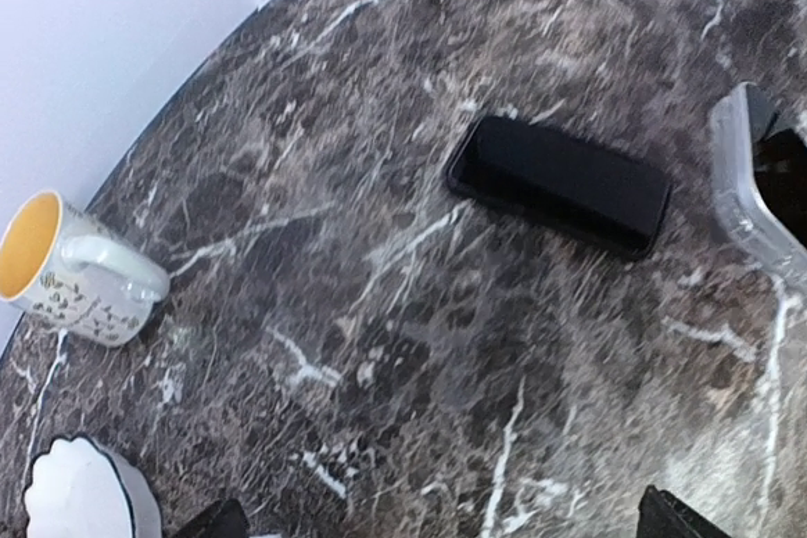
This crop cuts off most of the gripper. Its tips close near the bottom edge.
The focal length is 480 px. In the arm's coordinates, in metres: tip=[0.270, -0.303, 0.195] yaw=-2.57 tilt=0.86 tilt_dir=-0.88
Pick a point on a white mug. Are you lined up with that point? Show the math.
White mug: at (70, 272)
Spot straight below the gripper: (484, 500)
Offset right in the image ≈ -0.258 m
Offset up in the image ≈ 0.122 m
Image right, in the arm's axes = (cos(yaw), sin(yaw)) = (cos(-2.57), sin(-2.57)) = (-0.841, -0.541)
Image up, in the arm's axes = (-sin(yaw), cos(yaw)) = (0.541, -0.841)
Move = offset right × image right + offset up × image up = -0.258 × (-0.841, -0.541) + 0.122 × (0.541, -0.841) = (0.283, 0.037) m
Target = tip + move = (0.270, -0.303) + (0.283, 0.037) = (0.553, -0.266) m
Distance to move = √(0.283² + 0.037²) = 0.285 m
Lined up (within 0.02 m)? 0.285 ≥ 0.02, so no
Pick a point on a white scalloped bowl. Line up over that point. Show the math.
White scalloped bowl: at (93, 512)
Spot straight below the gripper: (484, 500)
Offset right in the image ≈ -0.301 m
Offset up in the image ≈ -0.038 m
Image right, in the arm's axes = (cos(yaw), sin(yaw)) = (cos(-2.57), sin(-2.57)) = (-0.841, -0.541)
Image up, in the arm's axes = (-sin(yaw), cos(yaw)) = (0.541, -0.841)
Move = offset right × image right + offset up × image up = -0.301 × (-0.841, -0.541) + (-0.038) × (0.541, -0.841) = (0.233, 0.195) m
Target = tip + move = (0.270, -0.303) + (0.233, 0.195) = (0.503, -0.108) m
Distance to move = √(0.233² + 0.195²) = 0.304 m
Lined up before the move (within 0.02 m)? 0.304 ≥ 0.02, so no
